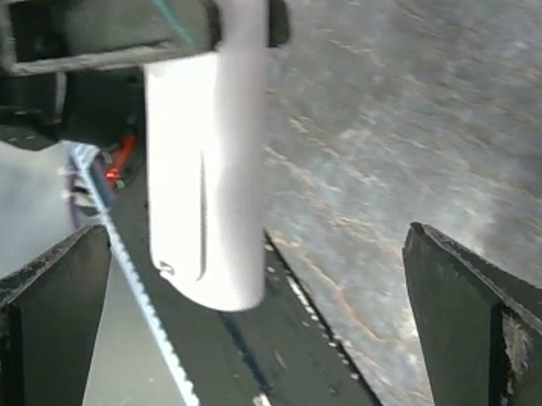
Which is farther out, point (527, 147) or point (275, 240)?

point (275, 240)

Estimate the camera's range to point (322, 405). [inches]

13.7

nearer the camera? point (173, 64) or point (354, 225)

point (173, 64)

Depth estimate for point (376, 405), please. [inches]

12.9

